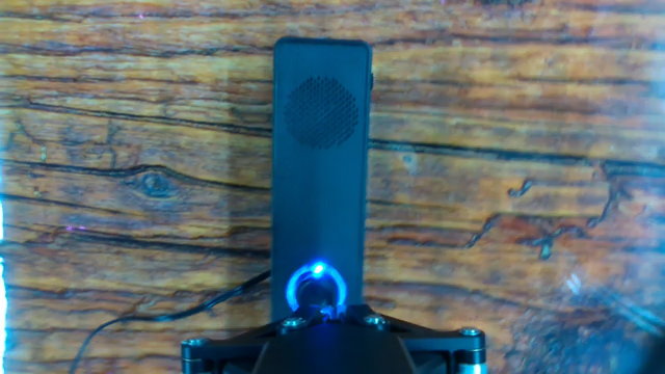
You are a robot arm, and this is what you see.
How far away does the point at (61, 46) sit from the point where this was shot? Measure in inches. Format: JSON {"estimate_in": 13.8}
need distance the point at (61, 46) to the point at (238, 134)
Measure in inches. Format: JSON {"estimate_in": 5.8}
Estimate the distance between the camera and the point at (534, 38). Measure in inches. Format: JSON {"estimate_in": 12.6}
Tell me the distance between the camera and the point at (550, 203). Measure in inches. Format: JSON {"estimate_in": 13.1}
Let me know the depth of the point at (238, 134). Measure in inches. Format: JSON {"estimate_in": 13.7}
